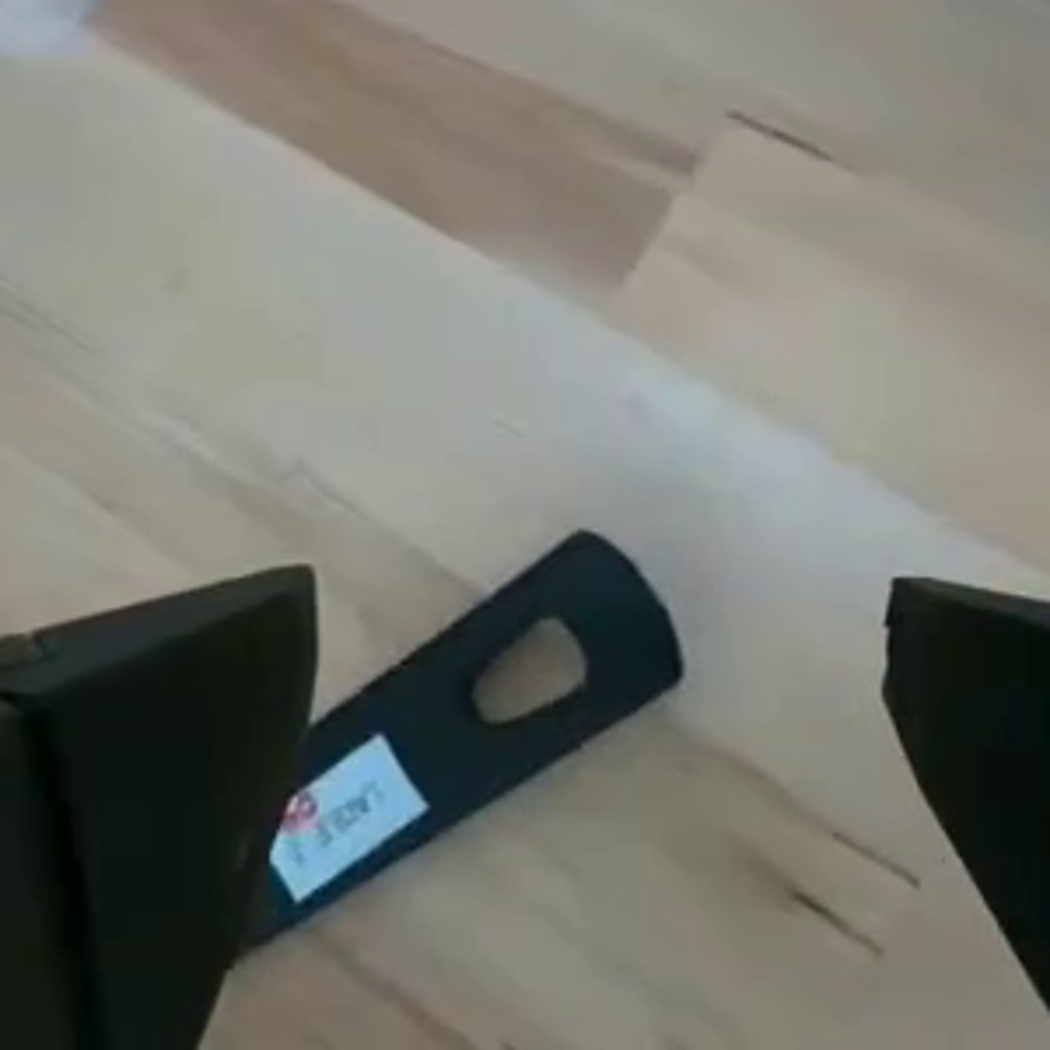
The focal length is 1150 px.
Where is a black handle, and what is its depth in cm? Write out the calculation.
Location: (463, 747)
Edge pixels: (388, 670), (480, 807)
Apparent size = √((480 − 388)² + (807 − 670)²) = 165 px
Real size ≈ 2.3 cm
Distance from the camera = focal length × real size / apparent size = 1150 × 2.3 / 165 = 16.0 cm
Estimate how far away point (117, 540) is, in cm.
18.4
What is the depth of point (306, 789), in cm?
16.1
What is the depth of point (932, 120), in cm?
17.0
